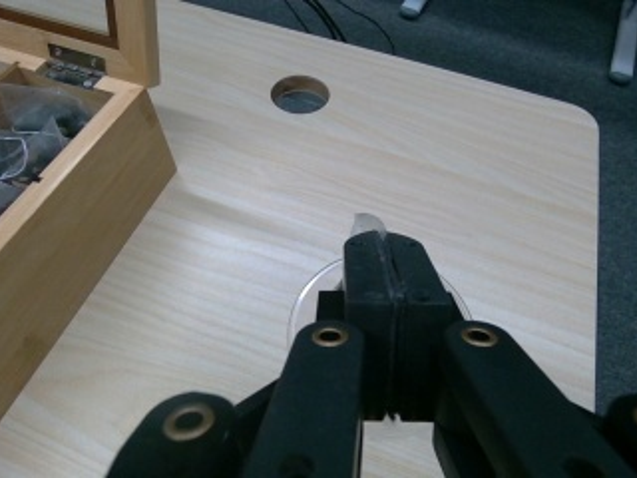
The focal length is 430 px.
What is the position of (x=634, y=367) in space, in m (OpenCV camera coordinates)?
(0.670, 0.273, 0.875)

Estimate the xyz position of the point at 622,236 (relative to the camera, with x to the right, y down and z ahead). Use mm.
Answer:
(774, -8, 1055)

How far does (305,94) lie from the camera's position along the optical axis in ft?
1.264

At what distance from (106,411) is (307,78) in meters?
0.297

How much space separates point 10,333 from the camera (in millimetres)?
218

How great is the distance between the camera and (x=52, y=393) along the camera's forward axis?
0.773ft

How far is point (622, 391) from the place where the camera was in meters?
0.848

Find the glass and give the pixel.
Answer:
(309, 289)

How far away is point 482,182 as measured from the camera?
32.1 cm

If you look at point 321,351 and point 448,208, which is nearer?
point 321,351

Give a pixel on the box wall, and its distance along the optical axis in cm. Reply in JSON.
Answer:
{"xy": [48, 230], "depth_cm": 22.1}

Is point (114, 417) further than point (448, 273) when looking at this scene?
No

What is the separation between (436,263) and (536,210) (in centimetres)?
9.3

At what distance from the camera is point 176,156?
329mm

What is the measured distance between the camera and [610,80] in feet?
4.616

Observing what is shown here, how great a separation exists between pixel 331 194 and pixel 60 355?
19.3 centimetres

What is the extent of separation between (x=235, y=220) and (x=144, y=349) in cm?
10.0

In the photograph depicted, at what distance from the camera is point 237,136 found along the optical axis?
0.342 meters
